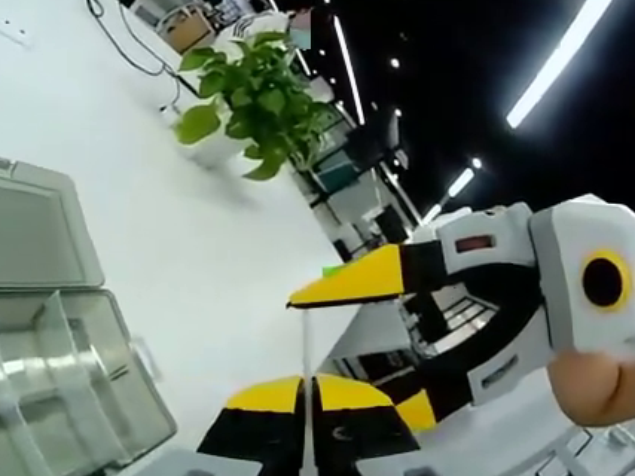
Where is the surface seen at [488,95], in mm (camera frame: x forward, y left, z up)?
(2929, -1967, 1612)

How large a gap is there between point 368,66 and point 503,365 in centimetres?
535.0

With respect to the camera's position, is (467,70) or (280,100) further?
(467,70)

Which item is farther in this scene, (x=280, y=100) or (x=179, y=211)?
(x=280, y=100)

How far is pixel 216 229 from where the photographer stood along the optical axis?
0.53m

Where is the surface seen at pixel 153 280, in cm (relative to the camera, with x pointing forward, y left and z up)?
(30.5, 17.7, -4.6)

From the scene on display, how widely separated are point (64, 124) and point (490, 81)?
3.70 metres

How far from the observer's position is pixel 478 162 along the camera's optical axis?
3.82 m

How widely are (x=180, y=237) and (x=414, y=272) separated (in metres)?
0.36

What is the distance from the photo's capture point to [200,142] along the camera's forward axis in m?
0.57

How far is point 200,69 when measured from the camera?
0.51 m

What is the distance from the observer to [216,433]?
66mm

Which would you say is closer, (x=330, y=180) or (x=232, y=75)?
(x=232, y=75)

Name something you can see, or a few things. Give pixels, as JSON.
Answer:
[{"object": "box", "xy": [31, 432]}]

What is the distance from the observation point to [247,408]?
3.13 inches

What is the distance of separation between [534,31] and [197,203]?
3.09 metres

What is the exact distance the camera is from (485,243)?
0.443 feet

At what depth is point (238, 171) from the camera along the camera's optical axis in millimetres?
862
